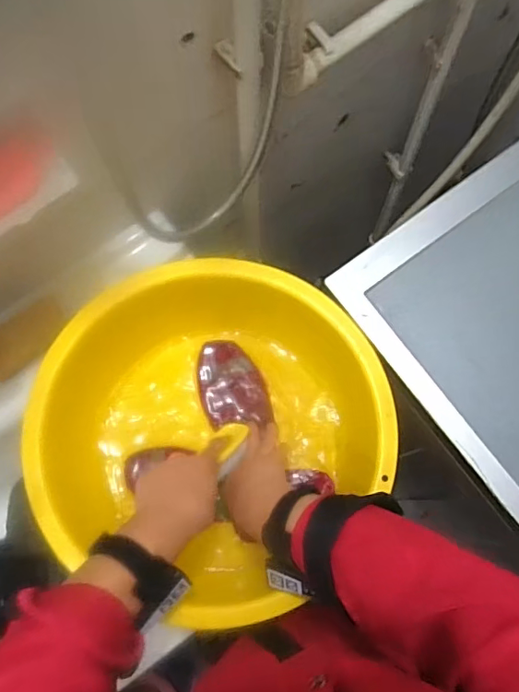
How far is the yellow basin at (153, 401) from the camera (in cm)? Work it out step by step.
Edge pixels: (20, 444), (397, 444)
Real size ≈ 43.3 cm
Size in the image = 397 - 20 = 377 px
Focal length ≈ 520 px
Distance from the camera = focal length × real size / size in the image = 520 × 43.3 / 377 = 59.7 cm
